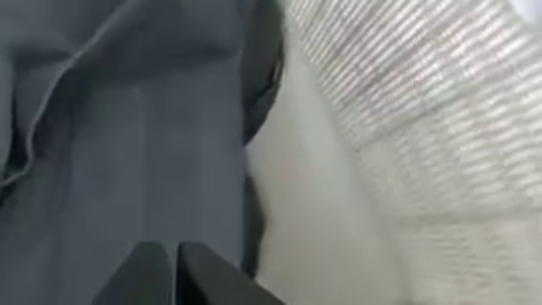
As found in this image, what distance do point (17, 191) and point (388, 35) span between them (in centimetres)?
15.8

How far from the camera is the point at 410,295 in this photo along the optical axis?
0.335 metres

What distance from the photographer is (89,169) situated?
8.20 inches

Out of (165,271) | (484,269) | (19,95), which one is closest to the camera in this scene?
(165,271)

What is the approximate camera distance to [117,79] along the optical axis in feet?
0.714

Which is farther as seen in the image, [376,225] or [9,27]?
[376,225]

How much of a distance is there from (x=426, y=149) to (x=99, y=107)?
5.33 inches

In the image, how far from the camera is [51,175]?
8.18 inches

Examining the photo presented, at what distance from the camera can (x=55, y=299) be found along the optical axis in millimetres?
191

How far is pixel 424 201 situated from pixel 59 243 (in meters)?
0.164

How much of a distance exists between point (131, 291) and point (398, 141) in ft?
0.755

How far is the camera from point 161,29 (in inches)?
8.47

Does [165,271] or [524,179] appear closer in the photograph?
[165,271]

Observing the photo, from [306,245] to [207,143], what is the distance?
12.0 centimetres

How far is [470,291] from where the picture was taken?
0.292 meters

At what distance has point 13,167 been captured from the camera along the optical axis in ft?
0.669

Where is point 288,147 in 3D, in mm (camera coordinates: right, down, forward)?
(7, -2, 332)

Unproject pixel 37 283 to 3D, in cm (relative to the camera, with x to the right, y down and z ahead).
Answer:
(-7.2, 4.1, 19.2)

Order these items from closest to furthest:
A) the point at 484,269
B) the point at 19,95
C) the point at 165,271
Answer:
the point at 165,271
the point at 19,95
the point at 484,269

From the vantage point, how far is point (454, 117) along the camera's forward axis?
25.6cm

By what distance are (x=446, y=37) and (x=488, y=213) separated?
2.63 inches

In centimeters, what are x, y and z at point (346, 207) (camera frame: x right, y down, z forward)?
(3.4, 2.7, 33.0)
